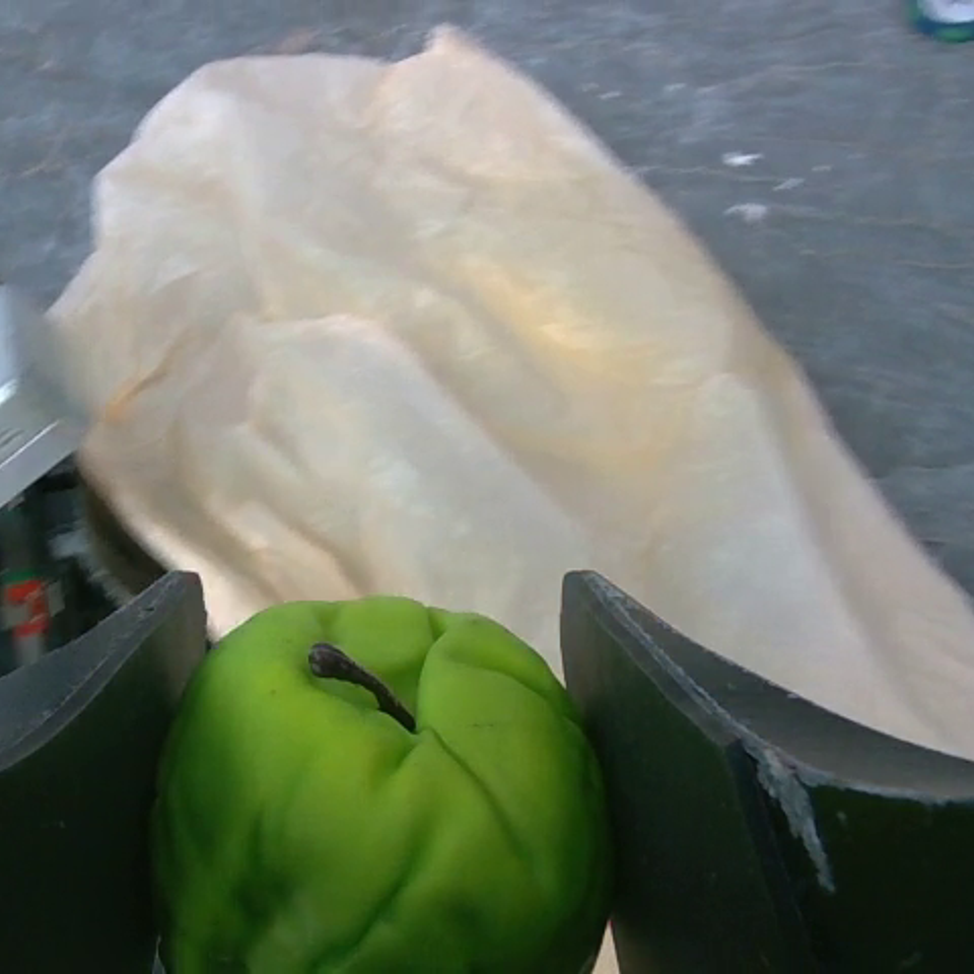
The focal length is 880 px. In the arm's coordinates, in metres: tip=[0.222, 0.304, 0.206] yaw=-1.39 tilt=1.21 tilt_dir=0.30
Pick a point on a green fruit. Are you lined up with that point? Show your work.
Green fruit: at (380, 812)
Spot straight below the gripper: (555, 685)
Error right in the image ≈ 0.014 m, after correcting for the viewing angle (in raw pixels, the point is left of the landing spot)
Error up in the image ≈ -0.034 m
Image right, in the arm's axes = (cos(yaw), sin(yaw)) = (cos(-1.39), sin(-1.39)) = (0.180, -0.984)
Image up, in the arm's axes = (-sin(yaw), cos(yaw)) = (0.984, 0.180)
Move = error right × image right + error up × image up = 0.014 × (0.180, -0.984) + (-0.034) × (0.984, 0.180) = (-0.031, -0.020) m
New position = tip + move = (0.222, 0.304) + (-0.031, -0.020) = (0.191, 0.284) m
Distance to move = √((-0.031)² + (-0.020)²) = 0.037 m
Lined up (within 0.02 m)? 0.037 ≥ 0.02, so no
